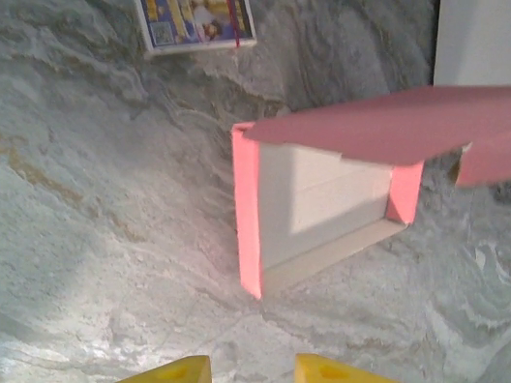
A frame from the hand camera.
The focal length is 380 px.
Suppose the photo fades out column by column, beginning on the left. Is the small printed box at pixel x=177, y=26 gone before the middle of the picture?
Yes
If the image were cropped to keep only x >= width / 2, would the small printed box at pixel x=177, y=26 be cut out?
Yes
